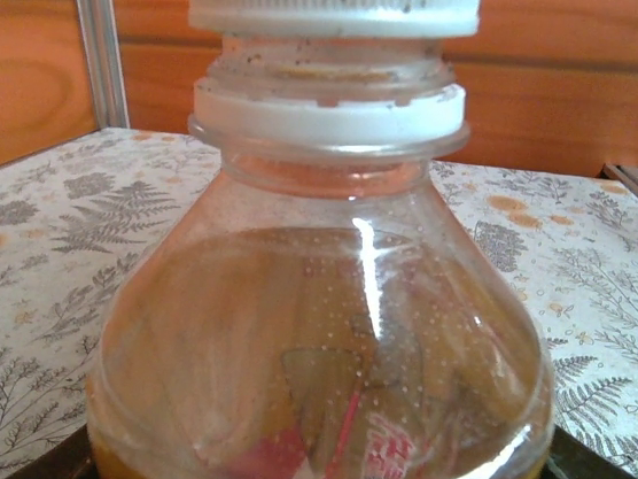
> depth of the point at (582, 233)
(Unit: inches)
16 inches.
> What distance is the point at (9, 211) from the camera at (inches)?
16 inches.
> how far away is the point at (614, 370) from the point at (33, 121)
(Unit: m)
0.68 meters.
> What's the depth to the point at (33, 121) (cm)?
59 centimeters.
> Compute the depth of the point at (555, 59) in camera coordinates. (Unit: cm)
55 centimeters.
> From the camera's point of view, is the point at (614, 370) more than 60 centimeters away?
No.
